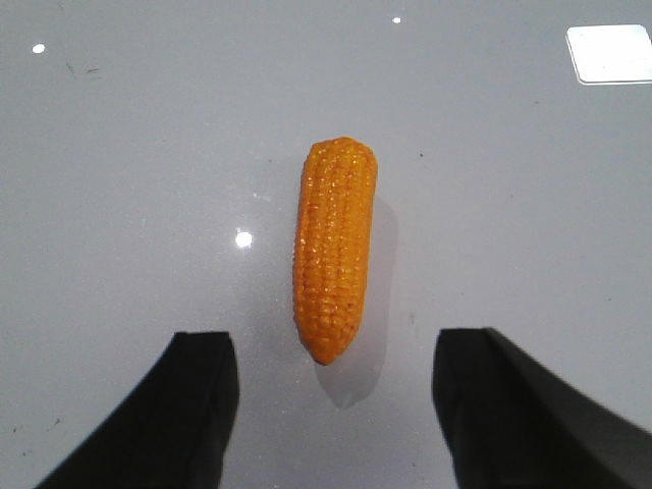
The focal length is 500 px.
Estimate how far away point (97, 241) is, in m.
0.329
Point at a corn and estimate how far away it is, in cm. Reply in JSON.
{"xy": [340, 167], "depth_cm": 29.1}
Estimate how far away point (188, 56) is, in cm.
41.9
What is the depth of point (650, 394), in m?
0.257
